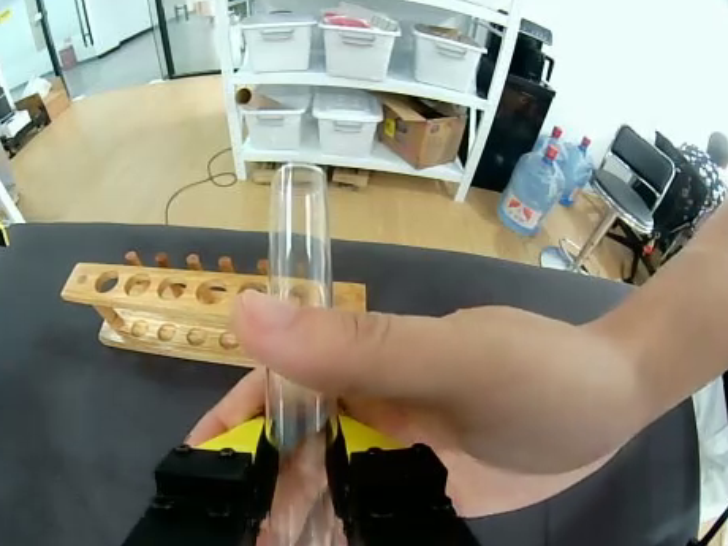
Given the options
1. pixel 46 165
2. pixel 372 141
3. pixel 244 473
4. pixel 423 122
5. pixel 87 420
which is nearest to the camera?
pixel 244 473

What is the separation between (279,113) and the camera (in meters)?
1.330

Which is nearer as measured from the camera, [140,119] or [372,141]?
[372,141]

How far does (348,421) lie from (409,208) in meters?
1.578

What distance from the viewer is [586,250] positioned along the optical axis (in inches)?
53.50

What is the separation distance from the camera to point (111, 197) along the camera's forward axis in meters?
1.479

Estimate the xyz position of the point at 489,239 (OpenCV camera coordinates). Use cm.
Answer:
(62.3, -16.8, 156.7)

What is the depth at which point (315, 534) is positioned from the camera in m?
0.080

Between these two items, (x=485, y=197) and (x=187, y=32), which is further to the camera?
(x=187, y=32)

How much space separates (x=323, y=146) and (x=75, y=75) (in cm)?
390.0

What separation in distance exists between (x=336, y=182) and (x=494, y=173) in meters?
0.878

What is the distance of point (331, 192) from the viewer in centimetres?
161.9

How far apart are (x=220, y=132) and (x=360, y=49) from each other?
4.136 feet

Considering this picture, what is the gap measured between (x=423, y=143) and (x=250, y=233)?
1.260 metres

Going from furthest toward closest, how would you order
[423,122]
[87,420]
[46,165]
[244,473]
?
1. [46,165]
2. [423,122]
3. [87,420]
4. [244,473]

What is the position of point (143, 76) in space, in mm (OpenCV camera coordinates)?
(-2283, -2249, 2609)

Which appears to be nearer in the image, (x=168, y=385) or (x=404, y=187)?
(x=168, y=385)

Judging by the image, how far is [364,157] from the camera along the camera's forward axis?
5.048ft

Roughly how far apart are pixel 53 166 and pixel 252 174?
5.849ft

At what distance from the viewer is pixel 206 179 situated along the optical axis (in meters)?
1.608

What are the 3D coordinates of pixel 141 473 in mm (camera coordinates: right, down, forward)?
(-172, 161, 187)

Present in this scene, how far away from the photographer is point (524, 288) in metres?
0.372

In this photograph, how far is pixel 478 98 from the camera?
49.37 inches
